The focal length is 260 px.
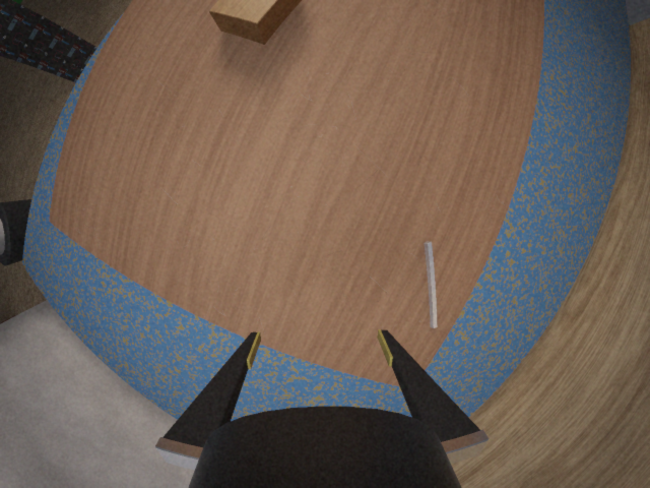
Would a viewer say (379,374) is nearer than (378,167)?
No

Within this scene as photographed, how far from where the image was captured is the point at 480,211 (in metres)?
0.185

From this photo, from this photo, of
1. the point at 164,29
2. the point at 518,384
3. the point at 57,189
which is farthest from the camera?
the point at 518,384

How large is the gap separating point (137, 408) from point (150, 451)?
76mm

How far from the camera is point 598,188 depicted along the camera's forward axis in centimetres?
18.5

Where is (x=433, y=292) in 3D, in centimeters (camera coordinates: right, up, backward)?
(8.5, -3.8, -18.9)

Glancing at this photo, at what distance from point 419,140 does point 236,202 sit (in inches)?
5.61

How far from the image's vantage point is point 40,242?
0.574ft

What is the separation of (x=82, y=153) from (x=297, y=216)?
0.740 ft

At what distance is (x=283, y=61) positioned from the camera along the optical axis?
0.159 metres

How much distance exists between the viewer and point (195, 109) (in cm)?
16.3

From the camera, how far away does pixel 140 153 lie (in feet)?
0.546

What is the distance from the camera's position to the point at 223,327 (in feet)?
0.642

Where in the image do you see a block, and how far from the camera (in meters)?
[252,17], 0.124 meters

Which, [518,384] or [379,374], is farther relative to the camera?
[518,384]

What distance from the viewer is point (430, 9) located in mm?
150

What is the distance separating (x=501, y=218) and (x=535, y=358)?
0.844 ft

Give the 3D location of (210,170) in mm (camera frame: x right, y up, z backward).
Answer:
(-84, 54, -173)
